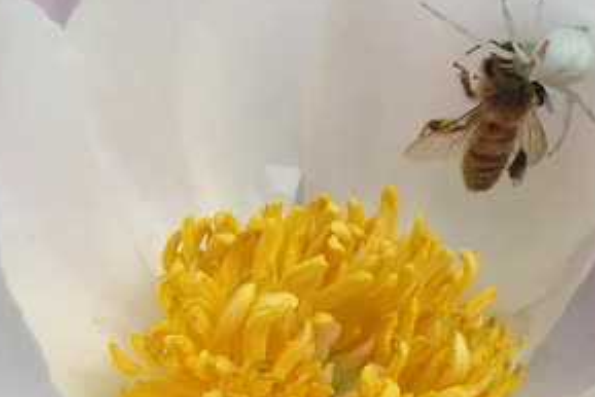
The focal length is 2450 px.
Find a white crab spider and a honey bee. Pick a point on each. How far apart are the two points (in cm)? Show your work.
White crab spider: pixel (544, 62), depth ≈ 21.9 cm
Honey bee: pixel (509, 103), depth ≈ 22.5 cm
Offset across the image ≈ 0.5 cm
Depth offset = 22.5 − 21.9 = 0.6 cm
Total distance = √(offset across the image² + depth offset²) = √(0.5² + 0.6²) = 0.8 cm
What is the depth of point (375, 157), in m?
0.24
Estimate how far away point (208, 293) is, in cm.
22.9
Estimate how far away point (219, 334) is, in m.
0.23
